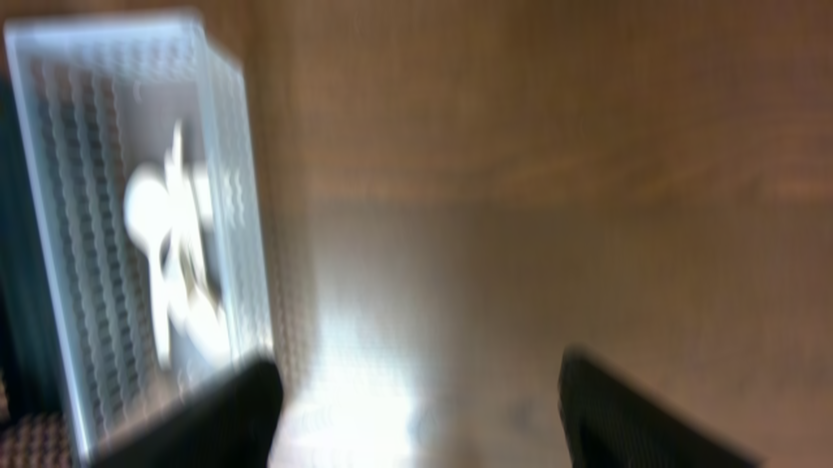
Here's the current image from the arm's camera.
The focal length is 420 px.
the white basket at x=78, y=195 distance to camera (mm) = 302
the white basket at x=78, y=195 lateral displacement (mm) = left 242
